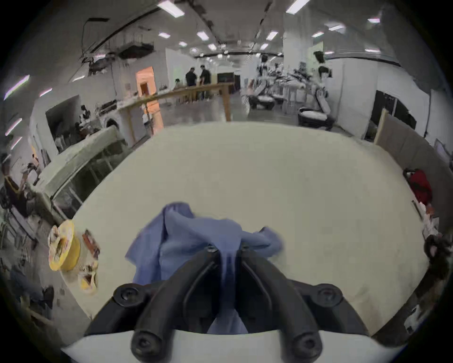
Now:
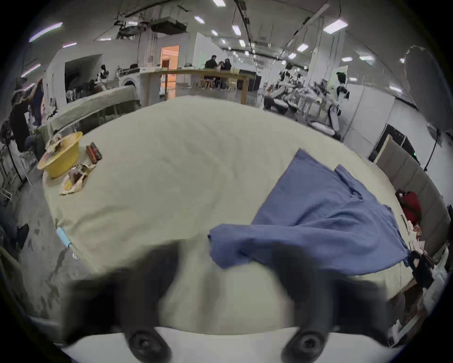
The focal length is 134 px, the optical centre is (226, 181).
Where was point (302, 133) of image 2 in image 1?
[295, 144]
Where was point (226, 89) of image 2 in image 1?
[208, 99]
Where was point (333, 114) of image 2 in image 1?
[320, 97]
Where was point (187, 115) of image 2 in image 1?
[168, 163]
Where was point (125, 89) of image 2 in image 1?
[108, 132]
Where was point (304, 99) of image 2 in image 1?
[287, 88]
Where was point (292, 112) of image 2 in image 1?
[279, 103]
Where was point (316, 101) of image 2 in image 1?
[301, 87]
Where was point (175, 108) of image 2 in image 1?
[156, 153]
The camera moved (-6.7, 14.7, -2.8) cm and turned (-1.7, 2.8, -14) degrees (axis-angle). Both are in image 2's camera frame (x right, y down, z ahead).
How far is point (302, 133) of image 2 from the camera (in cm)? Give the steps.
In image 1: (295, 144)
Lens distortion: too large to triangulate
Depth by eye ≈ 63.8 cm
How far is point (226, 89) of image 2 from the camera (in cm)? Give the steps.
In image 1: (208, 99)
Lens distortion: too large to triangulate
Depth by eye ≈ 507.2 cm
